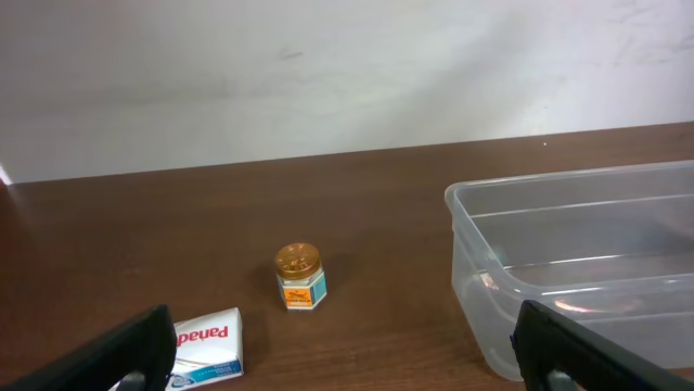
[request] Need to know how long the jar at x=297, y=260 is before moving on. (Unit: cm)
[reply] 5.9 cm.
